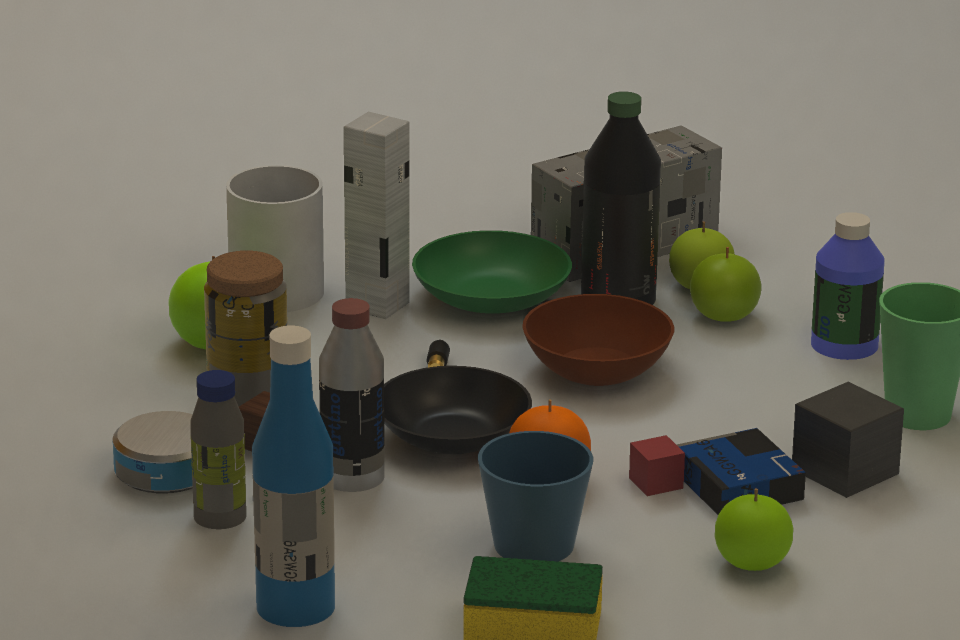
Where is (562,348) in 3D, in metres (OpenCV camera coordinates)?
(0.073, 0.025, 2.753)

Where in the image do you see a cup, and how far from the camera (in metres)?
(921, 351), 2.596 metres

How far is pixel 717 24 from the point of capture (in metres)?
3.50

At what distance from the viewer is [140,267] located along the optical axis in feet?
9.56

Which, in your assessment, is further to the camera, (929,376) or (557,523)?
(929,376)

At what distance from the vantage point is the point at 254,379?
2643 mm

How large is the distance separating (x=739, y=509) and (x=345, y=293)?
0.56 meters

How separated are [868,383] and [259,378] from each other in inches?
20.85

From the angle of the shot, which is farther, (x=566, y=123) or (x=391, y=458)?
(x=566, y=123)

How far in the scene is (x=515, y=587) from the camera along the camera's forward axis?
2327 mm

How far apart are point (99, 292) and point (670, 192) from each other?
1.768ft

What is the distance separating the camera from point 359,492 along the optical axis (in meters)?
2.54

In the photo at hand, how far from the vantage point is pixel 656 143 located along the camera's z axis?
9.654 feet

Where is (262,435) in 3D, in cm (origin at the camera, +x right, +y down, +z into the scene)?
(-16.0, 8.5, 229.7)

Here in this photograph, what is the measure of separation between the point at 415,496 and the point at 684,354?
13.71 inches

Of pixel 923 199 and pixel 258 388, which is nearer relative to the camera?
pixel 258 388

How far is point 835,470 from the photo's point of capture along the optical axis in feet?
8.31

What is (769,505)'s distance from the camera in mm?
2410

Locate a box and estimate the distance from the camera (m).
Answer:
(741, 469), 2.520 m
